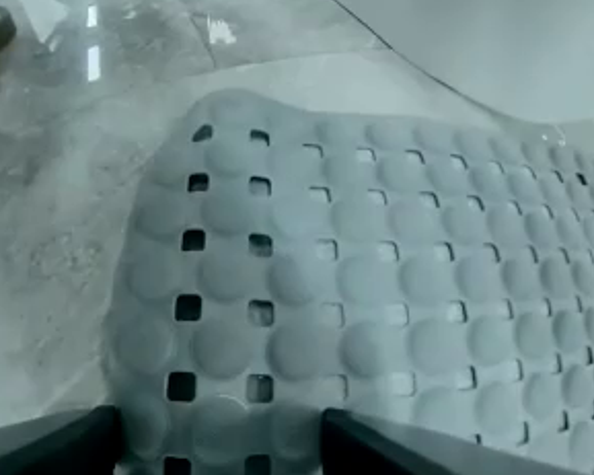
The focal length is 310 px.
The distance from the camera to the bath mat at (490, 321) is 5 inches.
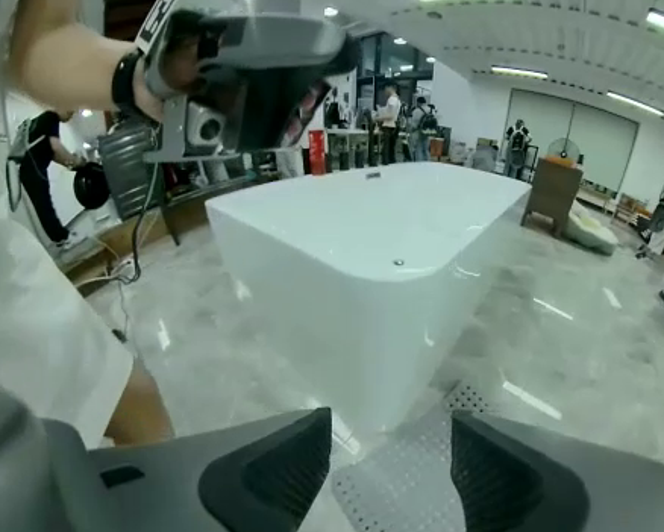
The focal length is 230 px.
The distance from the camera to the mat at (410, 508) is 15 inches.
